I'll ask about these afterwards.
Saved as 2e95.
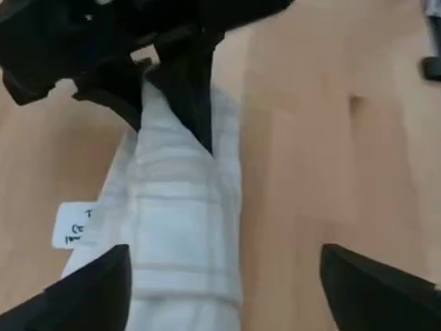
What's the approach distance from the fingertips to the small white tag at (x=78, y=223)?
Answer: Approximately 13.2 centimetres.
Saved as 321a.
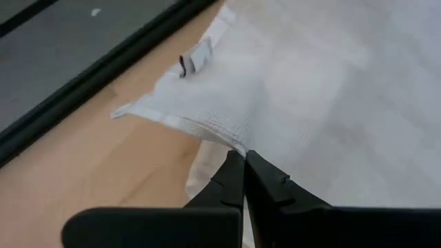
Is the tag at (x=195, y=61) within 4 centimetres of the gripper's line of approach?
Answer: no
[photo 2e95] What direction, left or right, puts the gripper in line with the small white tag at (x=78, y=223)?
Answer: Left, I think.
